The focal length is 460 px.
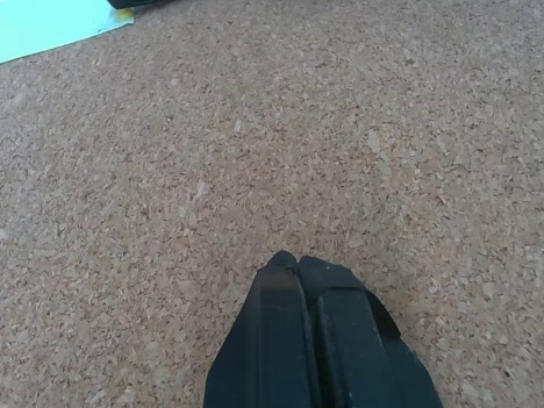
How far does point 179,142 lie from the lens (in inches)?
5.57

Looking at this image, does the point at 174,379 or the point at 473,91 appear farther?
the point at 473,91

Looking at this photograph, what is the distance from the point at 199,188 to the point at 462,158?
0.070 m

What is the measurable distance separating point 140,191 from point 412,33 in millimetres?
101

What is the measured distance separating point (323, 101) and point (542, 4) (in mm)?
79

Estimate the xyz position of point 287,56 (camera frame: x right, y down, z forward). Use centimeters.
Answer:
(0.5, -5.0, 15.8)

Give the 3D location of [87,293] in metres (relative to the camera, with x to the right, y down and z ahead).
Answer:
(-0.046, 0.023, 0.113)

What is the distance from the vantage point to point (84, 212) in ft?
0.429

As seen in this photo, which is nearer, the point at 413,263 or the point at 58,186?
the point at 413,263

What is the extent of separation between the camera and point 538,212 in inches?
4.17

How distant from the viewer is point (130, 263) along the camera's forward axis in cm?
11.7

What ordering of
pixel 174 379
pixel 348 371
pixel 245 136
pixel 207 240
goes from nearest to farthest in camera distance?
1. pixel 348 371
2. pixel 174 379
3. pixel 207 240
4. pixel 245 136

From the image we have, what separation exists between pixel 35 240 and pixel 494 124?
0.426ft

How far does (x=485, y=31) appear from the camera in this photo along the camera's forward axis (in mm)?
148

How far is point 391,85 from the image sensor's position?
0.140 meters

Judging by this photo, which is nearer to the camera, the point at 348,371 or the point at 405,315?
the point at 348,371

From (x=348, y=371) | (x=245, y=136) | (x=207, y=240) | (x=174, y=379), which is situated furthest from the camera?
(x=245, y=136)

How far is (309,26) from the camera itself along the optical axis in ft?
0.546

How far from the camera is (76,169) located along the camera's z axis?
0.467 ft

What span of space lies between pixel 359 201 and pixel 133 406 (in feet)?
0.233

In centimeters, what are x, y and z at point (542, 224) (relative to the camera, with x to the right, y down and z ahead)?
(6.1, 0.5, 10.4)

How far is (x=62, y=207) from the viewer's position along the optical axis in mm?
133
